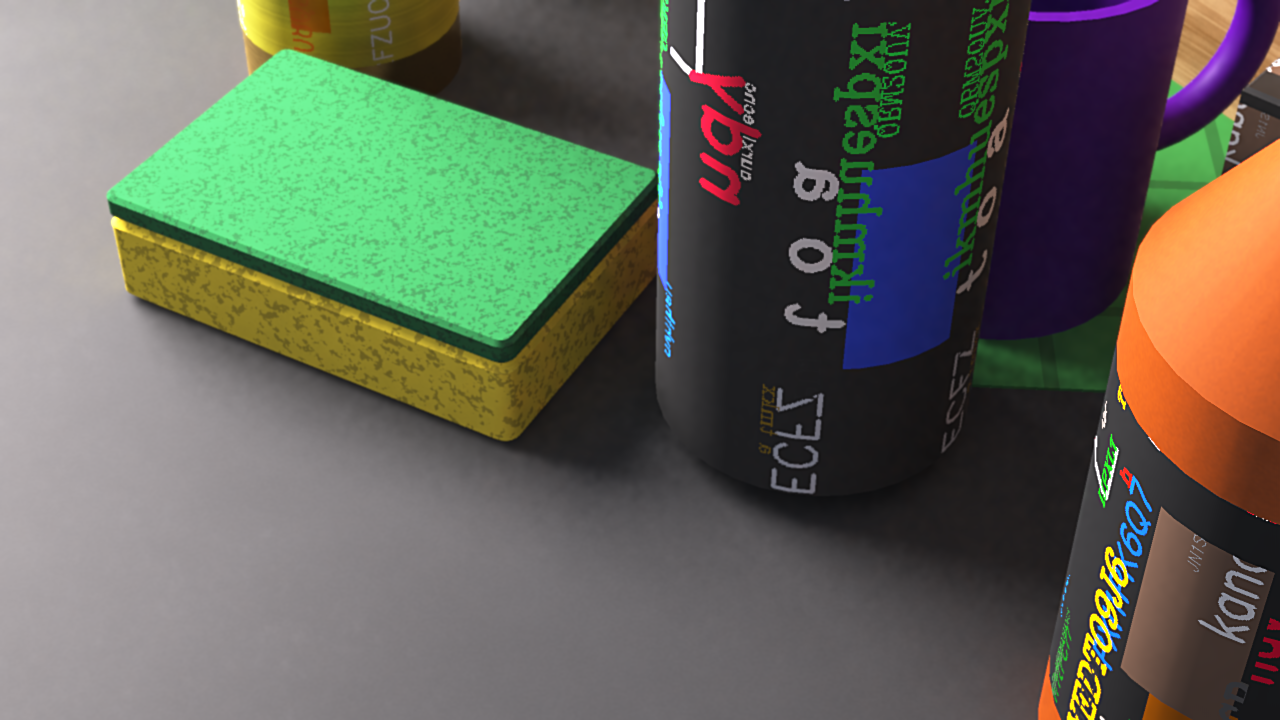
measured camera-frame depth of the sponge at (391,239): 41.8 centimetres
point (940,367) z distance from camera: 38.3 centimetres
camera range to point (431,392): 41.4 centimetres
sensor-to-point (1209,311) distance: 28.0 centimetres
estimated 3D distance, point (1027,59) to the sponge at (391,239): 13.1 centimetres
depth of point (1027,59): 39.0 centimetres
